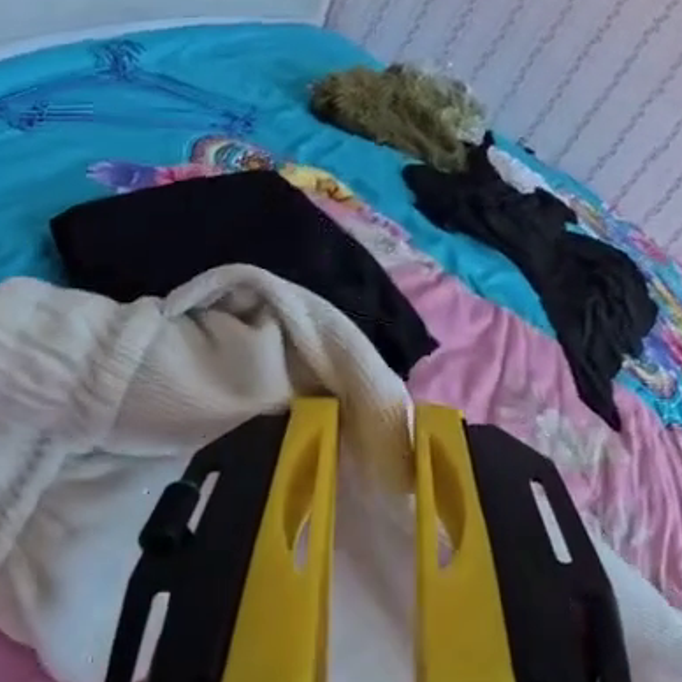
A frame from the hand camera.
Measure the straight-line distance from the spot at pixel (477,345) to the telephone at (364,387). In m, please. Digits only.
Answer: no telephone in this image
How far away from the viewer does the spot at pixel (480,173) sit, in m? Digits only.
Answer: 1.235
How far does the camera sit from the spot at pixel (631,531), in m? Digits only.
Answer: 0.616
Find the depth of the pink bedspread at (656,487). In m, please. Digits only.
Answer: 0.699
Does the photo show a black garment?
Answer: yes
